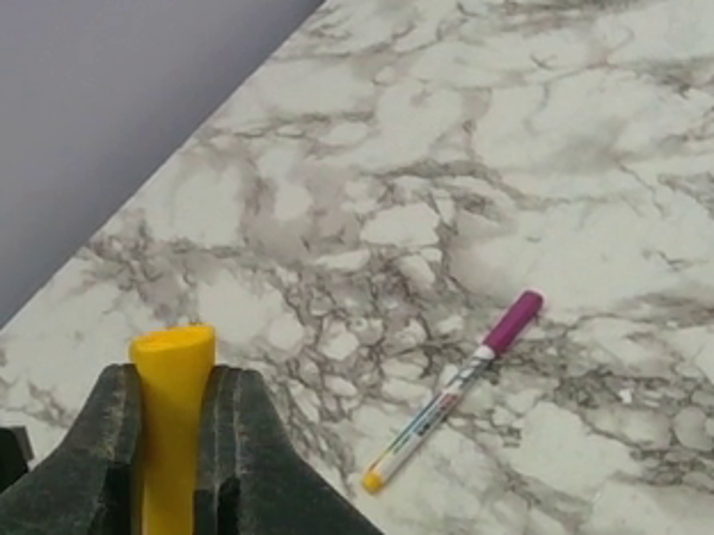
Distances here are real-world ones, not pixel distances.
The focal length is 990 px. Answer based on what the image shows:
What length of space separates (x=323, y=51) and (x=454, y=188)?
0.797ft

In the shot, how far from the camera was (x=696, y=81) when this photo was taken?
2.090 ft

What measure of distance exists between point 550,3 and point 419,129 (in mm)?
145

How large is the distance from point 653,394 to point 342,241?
23.8 cm

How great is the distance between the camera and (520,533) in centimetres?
47.2

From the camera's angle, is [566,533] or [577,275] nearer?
[566,533]

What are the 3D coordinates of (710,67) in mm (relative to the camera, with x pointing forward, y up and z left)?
(641, 123, -215)

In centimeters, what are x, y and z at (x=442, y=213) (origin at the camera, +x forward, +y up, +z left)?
(64.4, 3.4, -5.3)

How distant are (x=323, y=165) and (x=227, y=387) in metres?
0.607

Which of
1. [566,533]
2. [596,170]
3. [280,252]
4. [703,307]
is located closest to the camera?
[566,533]

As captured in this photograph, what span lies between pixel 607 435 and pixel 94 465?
422 mm

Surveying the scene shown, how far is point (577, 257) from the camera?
0.576 metres

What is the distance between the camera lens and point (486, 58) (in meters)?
0.740

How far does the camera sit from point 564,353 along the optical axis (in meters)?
0.534

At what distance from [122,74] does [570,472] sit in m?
0.520

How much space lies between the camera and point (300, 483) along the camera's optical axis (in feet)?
0.321

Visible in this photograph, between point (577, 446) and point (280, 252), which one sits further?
point (280, 252)

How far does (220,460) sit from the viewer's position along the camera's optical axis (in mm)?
103

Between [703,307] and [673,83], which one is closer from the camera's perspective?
[703,307]

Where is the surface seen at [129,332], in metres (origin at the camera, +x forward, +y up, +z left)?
(0.688, -0.046, 0.161)

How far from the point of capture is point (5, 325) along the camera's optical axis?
752 mm

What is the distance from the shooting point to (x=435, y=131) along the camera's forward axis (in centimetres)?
70.5

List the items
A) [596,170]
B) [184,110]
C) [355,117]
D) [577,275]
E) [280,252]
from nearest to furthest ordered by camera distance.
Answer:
[577,275] → [596,170] → [280,252] → [355,117] → [184,110]
